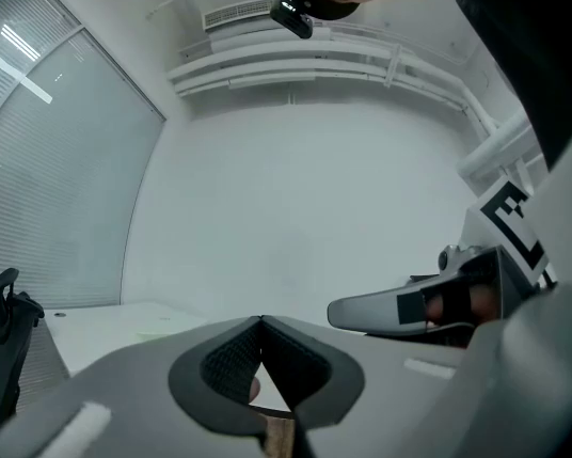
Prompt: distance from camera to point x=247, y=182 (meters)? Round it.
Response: It's roughly 1.19 meters from the lens.

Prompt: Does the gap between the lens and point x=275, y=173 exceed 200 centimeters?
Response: no

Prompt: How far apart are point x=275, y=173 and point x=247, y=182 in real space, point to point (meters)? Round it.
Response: About 0.23 meters, straight-line.

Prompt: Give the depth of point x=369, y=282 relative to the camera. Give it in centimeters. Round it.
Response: It's 97 centimeters away.

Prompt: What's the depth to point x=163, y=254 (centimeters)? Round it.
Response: 109 centimeters, roughly.

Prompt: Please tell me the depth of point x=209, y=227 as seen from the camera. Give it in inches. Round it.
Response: Estimated at 44 inches.

